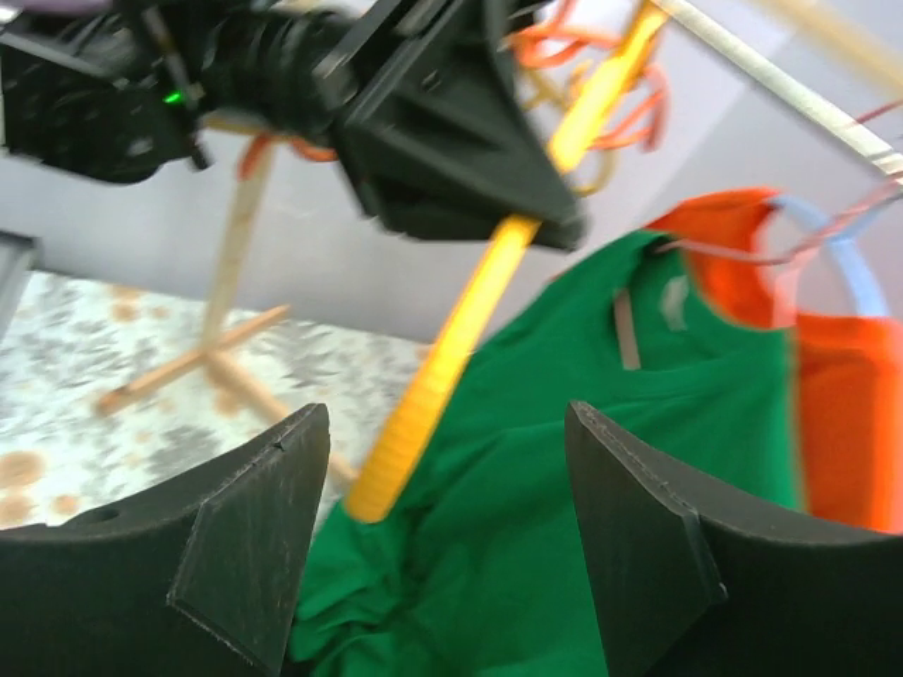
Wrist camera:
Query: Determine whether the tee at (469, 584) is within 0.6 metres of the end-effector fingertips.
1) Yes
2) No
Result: 1
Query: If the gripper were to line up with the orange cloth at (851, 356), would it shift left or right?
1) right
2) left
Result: 1
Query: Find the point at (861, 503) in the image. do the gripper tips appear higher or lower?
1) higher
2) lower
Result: 1
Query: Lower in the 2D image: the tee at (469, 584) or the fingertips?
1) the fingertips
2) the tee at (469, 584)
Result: 2
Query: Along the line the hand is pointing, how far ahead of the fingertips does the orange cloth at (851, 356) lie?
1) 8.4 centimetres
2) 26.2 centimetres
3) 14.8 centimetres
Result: 1
